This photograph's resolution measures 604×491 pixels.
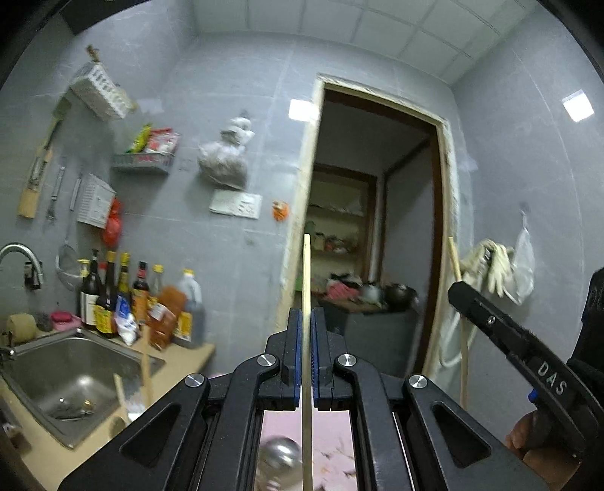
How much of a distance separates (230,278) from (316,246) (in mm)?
1435

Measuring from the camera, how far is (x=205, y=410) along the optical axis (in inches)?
2.52

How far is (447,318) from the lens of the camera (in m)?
0.85

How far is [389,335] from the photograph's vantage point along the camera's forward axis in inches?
48.34

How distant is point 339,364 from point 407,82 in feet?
4.74

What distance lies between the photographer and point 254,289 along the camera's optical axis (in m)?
0.78

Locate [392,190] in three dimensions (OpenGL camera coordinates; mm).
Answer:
(800, 578, -1910)

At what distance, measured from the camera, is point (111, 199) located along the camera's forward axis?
605 millimetres

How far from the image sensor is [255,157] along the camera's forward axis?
80.3 cm

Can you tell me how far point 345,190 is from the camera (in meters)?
2.26

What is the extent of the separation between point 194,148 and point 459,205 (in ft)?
3.94

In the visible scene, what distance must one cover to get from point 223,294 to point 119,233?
48.4 cm

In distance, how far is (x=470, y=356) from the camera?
2.483 feet

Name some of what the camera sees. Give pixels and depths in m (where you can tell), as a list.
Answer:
- pale wooden chopstick (307, 272)
- steel sink (64, 374)
- metal spoon bowl (281, 455)
- open doorway (374, 234): 2.106 m

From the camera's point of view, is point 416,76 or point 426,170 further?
point 426,170

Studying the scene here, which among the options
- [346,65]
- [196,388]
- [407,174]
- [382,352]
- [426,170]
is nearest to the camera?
[196,388]

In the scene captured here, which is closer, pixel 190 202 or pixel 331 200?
pixel 190 202

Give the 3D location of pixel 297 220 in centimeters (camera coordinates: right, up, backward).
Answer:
(-2.2, 12.2, -82.4)
